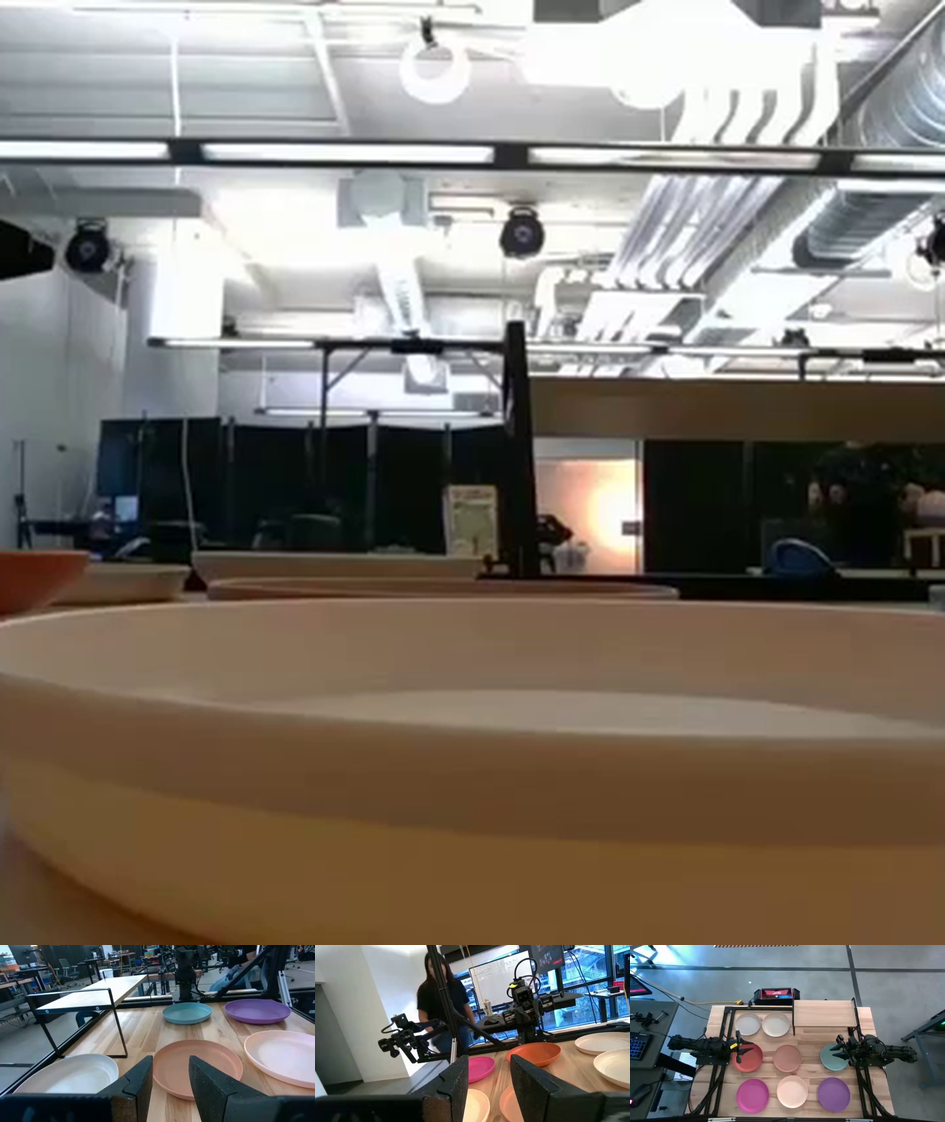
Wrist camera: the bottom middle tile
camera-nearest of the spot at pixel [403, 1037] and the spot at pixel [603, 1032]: The spot at pixel [603, 1032].
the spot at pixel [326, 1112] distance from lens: 3.5 centimetres.
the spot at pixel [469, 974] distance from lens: 321.0 centimetres.
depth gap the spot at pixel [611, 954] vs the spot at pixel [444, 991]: 206.6 centimetres.
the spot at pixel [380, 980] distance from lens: 261.4 centimetres.
